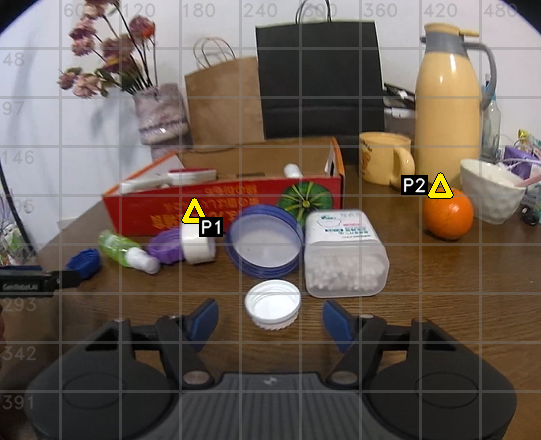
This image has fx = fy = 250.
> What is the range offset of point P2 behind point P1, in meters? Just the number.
0.083
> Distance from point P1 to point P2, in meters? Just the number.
0.410
